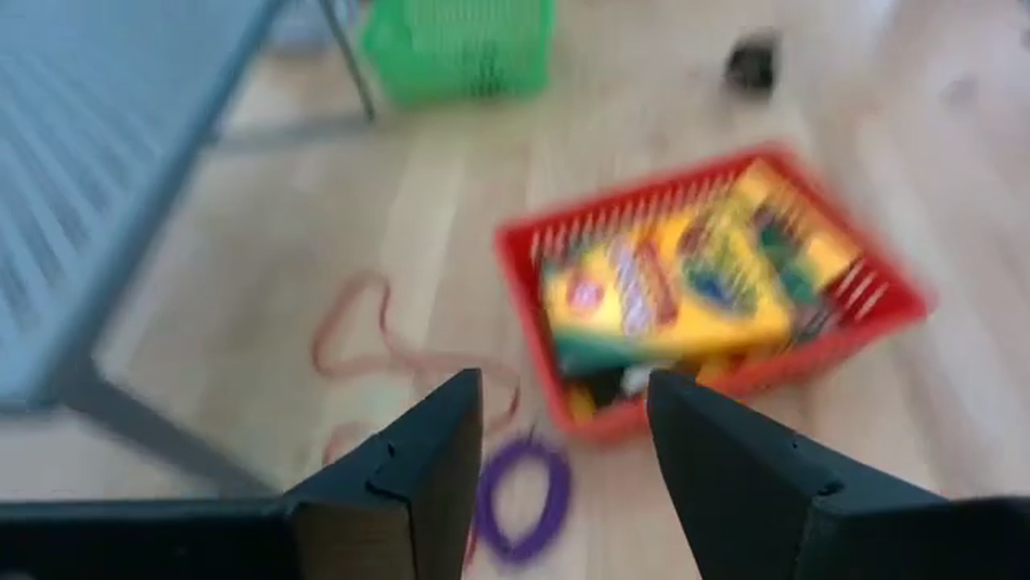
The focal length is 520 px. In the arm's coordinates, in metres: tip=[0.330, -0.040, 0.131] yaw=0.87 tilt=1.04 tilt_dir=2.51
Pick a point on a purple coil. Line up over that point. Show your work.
Purple coil: at (517, 550)
Where the gripper would land: (582, 550)
Gap right in the image ≈ -0.027 m
Gap up in the image ≈ 0.001 m
Image right, in the arm's axes = (cos(yaw), sin(yaw)) = (cos(0.87), sin(0.87)) = (0.645, 0.764)
Image up, in the arm's axes = (-sin(yaw), cos(yaw)) = (-0.764, 0.645)
Move = gap right × image right + gap up × image up = -0.027 × (0.645, 0.764) + 0.001 × (-0.764, 0.645) = (-0.018, -0.020) m
Target = tip + move = (0.330, -0.040) + (-0.018, -0.020) = (0.312, -0.060) m
Distance to move = √((-0.018)² + (-0.020)²) = 0.027 m
Lined up already (within 0.02 m)? 0.027 ≥ 0.02, so no
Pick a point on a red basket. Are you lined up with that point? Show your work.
Red basket: at (877, 300)
Where the gripper would land: (582, 550)
Gap right in the image ≈ 0.130 m
Gap up in the image ≈ 0.081 m
Image right, in the arm's axes = (cos(yaw), sin(yaw)) = (cos(0.87), sin(0.87)) = (0.645, 0.764)
Image up, in the arm's axes = (-sin(yaw), cos(yaw)) = (-0.764, 0.645)
Move = gap right × image right + gap up × image up = 0.130 × (0.645, 0.764) + 0.081 × (-0.764, 0.645) = (0.022, 0.152) m
Target = tip + move = (0.330, -0.040) + (0.022, 0.152) = (0.352, 0.112) m
Distance to move = √(0.022² + 0.152²) = 0.154 m
Lined up (within 0.02 m)? 0.154 ≥ 0.02, so no
